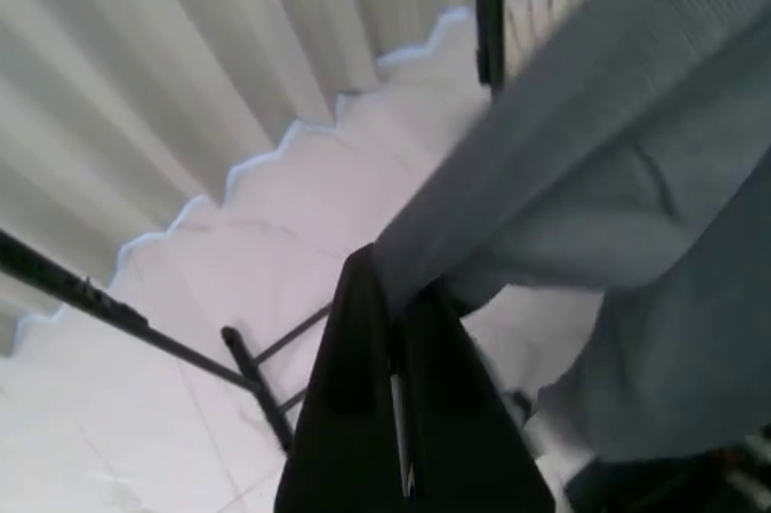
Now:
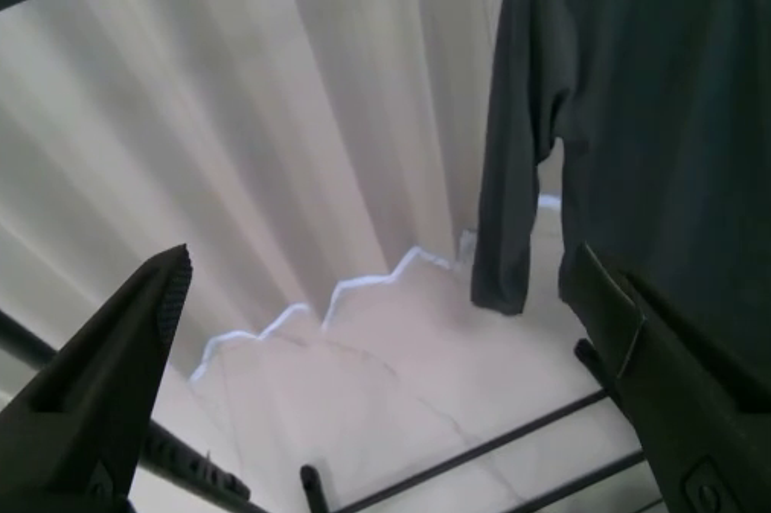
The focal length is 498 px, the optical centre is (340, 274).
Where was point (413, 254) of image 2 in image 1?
[295, 128]
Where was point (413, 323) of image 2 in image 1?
[304, 188]
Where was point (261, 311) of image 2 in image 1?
[161, 207]
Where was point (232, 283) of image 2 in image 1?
[122, 181]
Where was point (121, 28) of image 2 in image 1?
out of view
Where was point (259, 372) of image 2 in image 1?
[172, 263]
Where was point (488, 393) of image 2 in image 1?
[376, 230]
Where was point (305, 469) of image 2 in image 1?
[225, 330]
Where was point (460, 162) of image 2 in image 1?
[313, 21]
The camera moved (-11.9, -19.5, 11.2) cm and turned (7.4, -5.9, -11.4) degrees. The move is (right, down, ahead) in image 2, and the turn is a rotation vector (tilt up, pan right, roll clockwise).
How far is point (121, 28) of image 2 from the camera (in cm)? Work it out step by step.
Same point in image 1: out of view, so can't triangulate
Depth by eye ~ 77.0 cm
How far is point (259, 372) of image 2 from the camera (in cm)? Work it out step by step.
Same point in image 1: (172, 263)
Lens distortion: small
With the camera's turn undone = (172, 263) rotated by (-7.4, 5.9, 11.4) degrees = (226, 299)
Shift in y = 299 - 372 = -73 px
Pixels from centre = 299 - 274 = 25 px
Depth = (focal length * move down - pixels from centre * move ahead) / shift = (498 * (-19.5) - 25 * 11.2) / (-73) = (-9711 - 280) / (-73) = -9991 / (-73) = 136.9 cm
